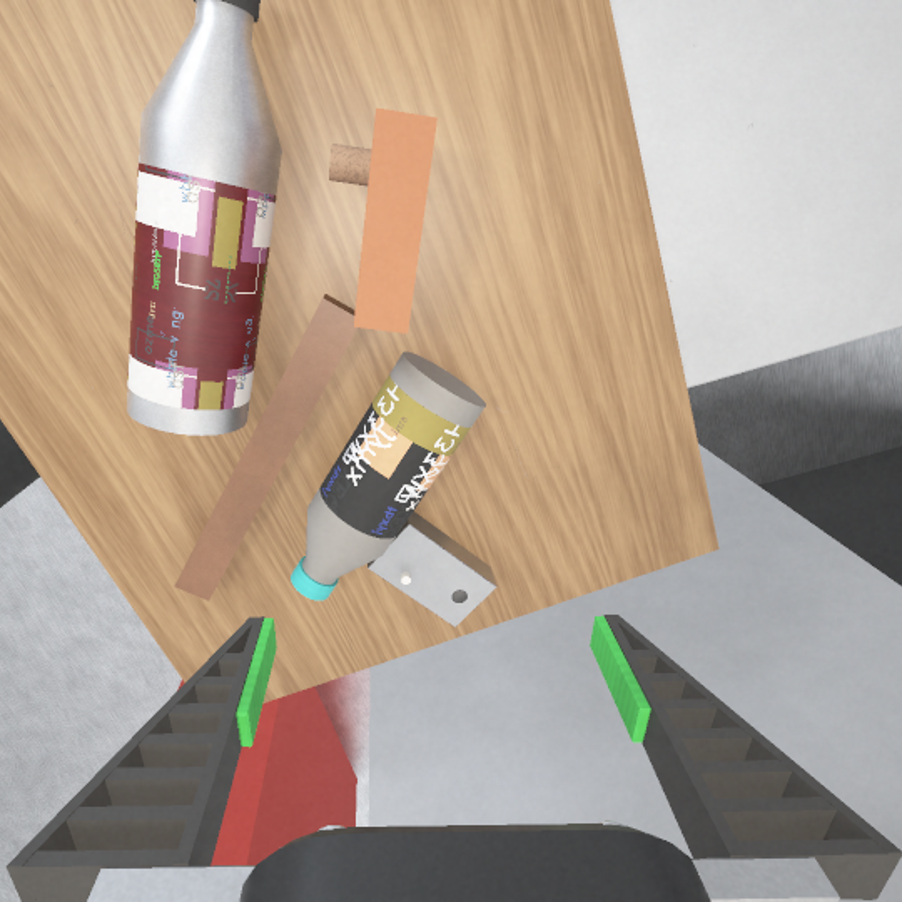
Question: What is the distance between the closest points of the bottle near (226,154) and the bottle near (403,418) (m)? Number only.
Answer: 0.060

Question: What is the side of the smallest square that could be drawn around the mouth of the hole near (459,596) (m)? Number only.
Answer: 0.012

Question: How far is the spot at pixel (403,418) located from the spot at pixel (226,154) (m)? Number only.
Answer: 0.157

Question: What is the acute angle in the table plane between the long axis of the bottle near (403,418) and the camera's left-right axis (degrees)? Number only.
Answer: 57

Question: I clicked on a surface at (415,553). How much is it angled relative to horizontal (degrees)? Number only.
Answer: 0

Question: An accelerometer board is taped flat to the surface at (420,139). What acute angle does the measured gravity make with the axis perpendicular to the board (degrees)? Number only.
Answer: 0

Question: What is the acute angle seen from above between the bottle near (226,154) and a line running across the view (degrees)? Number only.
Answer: 76

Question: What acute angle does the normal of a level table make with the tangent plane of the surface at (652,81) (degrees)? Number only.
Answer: 90

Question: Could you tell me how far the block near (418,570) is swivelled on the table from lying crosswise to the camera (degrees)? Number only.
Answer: 42

